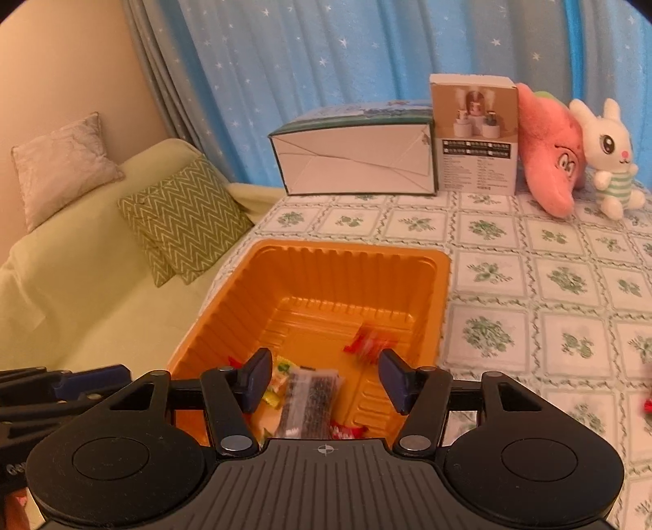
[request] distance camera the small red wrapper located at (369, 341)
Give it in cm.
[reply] 29.1cm.
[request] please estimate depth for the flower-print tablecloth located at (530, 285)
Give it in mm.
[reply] 288mm.
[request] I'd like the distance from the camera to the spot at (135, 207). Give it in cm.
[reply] 94.9cm.
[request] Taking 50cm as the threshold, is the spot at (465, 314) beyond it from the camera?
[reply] No.
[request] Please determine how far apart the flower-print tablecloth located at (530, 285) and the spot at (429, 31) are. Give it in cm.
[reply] 62.8cm.
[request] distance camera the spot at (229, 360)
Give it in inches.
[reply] 11.5in.
